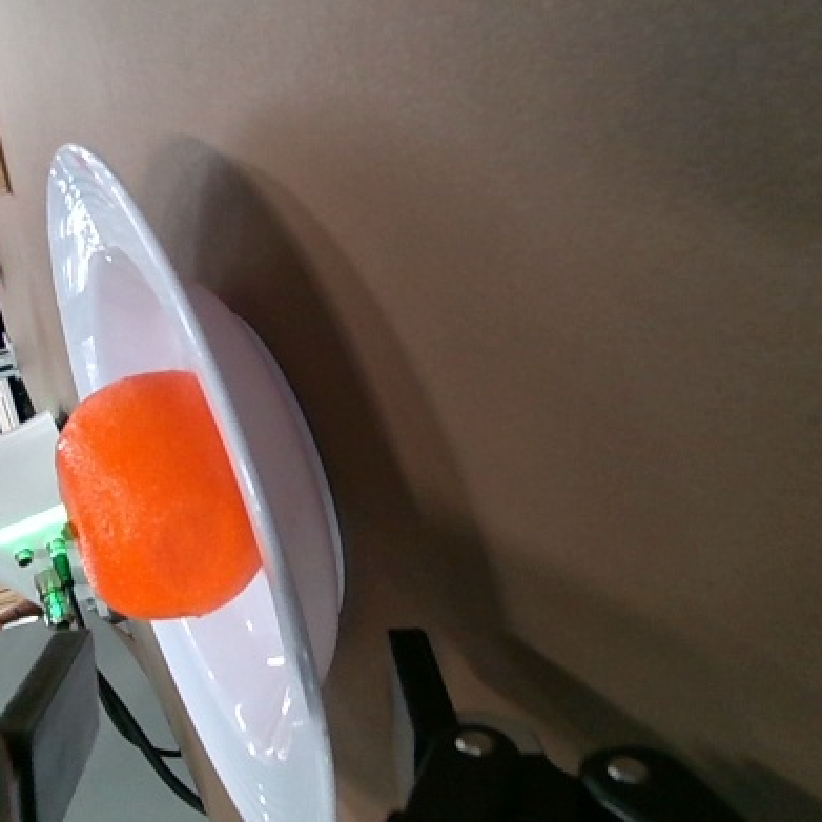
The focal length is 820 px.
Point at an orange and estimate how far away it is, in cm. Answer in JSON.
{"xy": [150, 490], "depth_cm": 20.5}
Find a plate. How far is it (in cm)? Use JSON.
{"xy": [249, 663], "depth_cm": 26.8}
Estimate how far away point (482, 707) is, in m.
0.168
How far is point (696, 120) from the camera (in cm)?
8.6
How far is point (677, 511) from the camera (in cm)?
10.4
